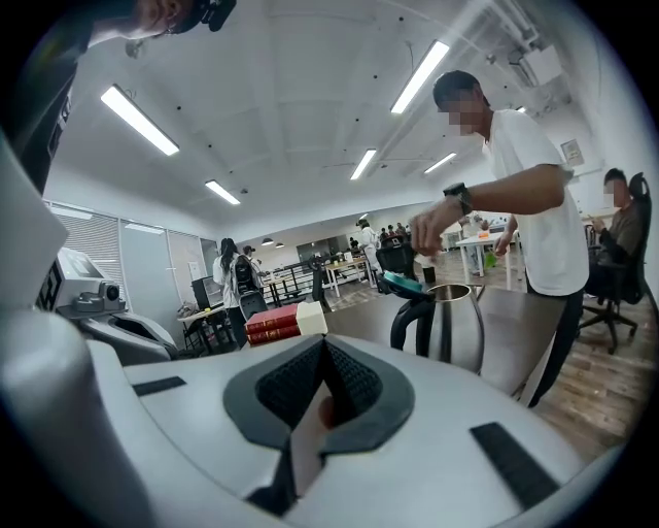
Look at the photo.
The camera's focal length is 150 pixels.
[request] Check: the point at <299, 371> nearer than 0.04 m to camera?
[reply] No.
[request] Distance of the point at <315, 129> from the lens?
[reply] 2.69 m.
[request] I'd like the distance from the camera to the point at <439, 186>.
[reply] 4.62 m.
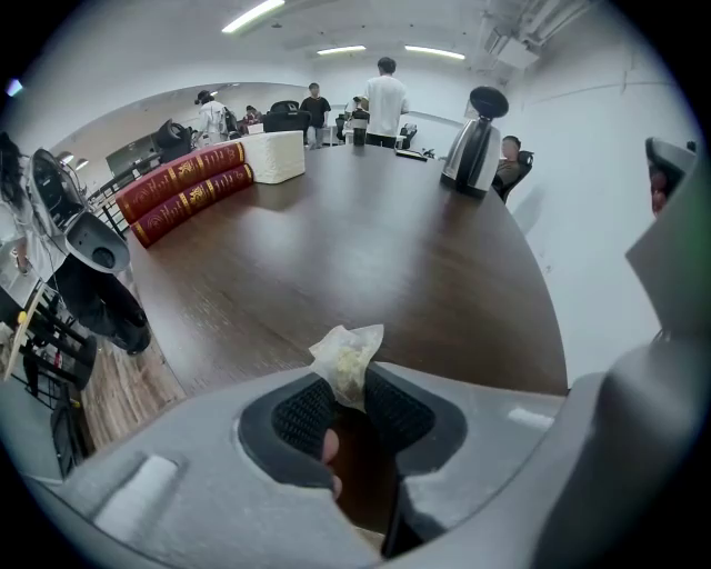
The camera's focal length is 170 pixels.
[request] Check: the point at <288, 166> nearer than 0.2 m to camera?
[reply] No.
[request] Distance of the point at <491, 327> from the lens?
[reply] 0.13 m.
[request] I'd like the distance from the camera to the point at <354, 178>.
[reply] 0.37 m.
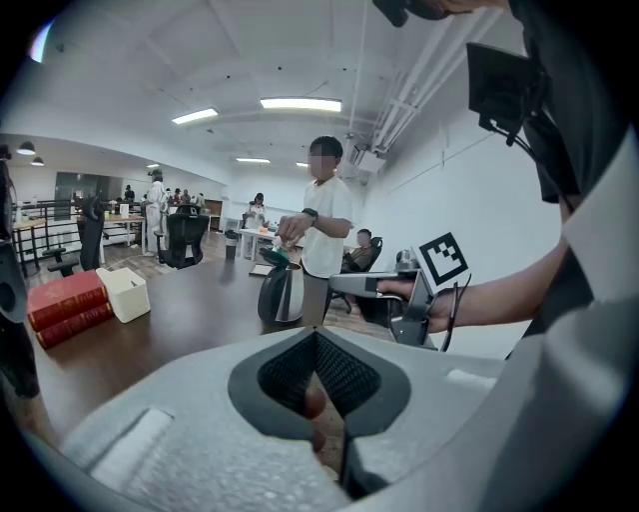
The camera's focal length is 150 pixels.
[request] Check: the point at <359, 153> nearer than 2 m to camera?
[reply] No.
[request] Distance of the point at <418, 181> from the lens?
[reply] 1.81 m.
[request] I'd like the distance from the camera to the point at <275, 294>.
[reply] 0.43 m.
